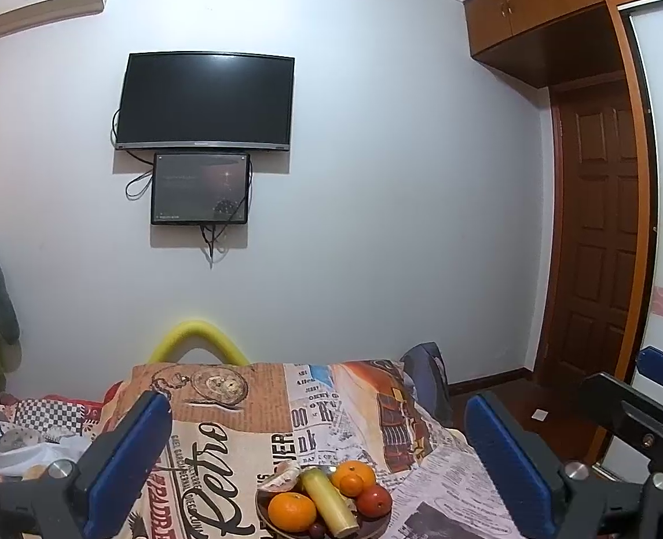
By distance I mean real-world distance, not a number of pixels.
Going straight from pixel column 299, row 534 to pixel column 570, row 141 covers 2.42m.
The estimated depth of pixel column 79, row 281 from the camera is 1.24m.
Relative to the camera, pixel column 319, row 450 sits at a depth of 0.58m.
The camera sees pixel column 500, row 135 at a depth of 1.87m.
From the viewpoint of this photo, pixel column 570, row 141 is 1.79m away.
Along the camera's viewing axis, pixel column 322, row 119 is 1.51m out.
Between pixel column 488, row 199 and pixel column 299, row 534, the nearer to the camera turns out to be pixel column 299, row 534.
